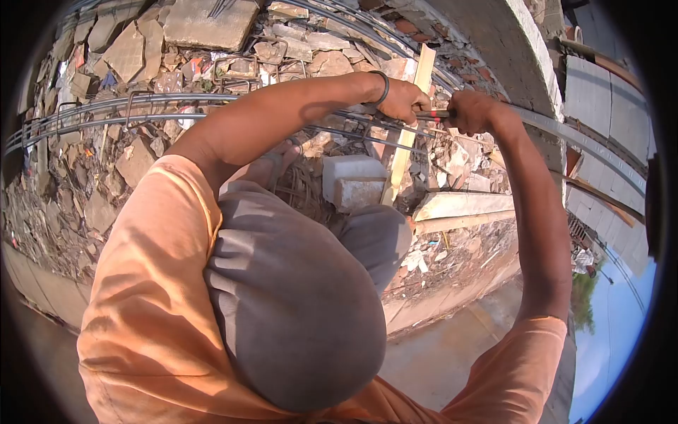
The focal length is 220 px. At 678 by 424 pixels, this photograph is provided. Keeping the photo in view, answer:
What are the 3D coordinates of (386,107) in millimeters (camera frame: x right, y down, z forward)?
(79, -144, 282)

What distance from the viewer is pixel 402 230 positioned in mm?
379

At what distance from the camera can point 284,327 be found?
0.089 meters

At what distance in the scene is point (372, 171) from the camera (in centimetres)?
52.5

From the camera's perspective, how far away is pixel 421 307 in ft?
4.626

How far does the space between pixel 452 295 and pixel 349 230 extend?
1.739 m

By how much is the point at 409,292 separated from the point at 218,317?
1242 millimetres

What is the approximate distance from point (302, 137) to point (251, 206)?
36.6cm

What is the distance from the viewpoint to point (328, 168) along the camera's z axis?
1.700 feet

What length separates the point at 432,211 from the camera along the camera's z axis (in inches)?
27.68

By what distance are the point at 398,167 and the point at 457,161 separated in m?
0.281

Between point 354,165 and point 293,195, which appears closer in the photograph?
point 354,165

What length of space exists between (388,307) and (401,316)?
0.281m

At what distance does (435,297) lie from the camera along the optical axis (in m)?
1.427

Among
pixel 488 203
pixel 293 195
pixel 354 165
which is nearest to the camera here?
pixel 354 165

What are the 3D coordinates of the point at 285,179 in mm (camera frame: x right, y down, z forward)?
(-118, -72, 545)

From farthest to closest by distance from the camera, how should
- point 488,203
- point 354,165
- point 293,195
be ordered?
point 488,203 → point 293,195 → point 354,165

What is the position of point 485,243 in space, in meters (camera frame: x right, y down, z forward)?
(1.037, 0.241, 1.173)

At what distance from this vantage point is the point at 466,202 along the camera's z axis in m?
0.756

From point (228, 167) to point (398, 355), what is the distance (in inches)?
69.45

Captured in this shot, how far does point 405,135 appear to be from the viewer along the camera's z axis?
44.7 cm

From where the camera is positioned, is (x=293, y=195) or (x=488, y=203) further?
(x=488, y=203)
